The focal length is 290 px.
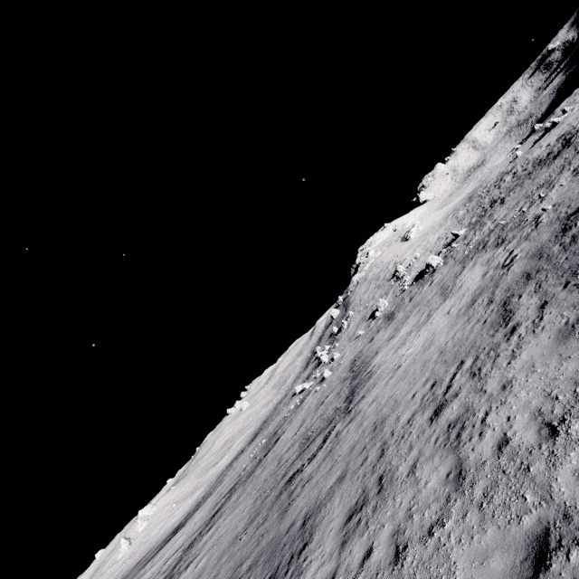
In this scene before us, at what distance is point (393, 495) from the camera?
25.9ft

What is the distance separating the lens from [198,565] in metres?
17.3

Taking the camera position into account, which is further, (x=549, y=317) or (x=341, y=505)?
(x=341, y=505)

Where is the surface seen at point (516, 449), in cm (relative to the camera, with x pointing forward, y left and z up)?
(591, -463, -326)

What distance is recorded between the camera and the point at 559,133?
34812 mm

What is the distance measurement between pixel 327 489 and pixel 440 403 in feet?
18.6

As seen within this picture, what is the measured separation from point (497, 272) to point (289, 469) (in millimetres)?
17002

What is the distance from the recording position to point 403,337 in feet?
69.3

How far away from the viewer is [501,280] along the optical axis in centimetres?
1477

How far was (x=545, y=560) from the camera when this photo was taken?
4.05 metres

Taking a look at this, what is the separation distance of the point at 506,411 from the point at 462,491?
223 centimetres

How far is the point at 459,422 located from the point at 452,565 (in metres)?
3.77

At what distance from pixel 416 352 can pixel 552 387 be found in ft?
33.5

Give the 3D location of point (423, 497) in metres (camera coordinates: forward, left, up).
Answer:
(6.93, -3.22, -4.97)

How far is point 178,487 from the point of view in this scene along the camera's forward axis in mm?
69375

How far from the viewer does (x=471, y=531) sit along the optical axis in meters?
5.27

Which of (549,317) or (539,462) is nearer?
(539,462)

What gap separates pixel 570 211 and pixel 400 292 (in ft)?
93.4

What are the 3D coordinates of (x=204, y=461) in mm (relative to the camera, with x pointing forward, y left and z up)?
(79125, 23119, -47104)

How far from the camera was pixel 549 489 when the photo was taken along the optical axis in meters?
4.76

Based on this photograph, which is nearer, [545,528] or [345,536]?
[545,528]

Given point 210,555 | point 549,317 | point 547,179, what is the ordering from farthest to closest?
1. point 547,179
2. point 210,555
3. point 549,317

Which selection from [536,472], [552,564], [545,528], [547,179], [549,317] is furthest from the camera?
[547,179]
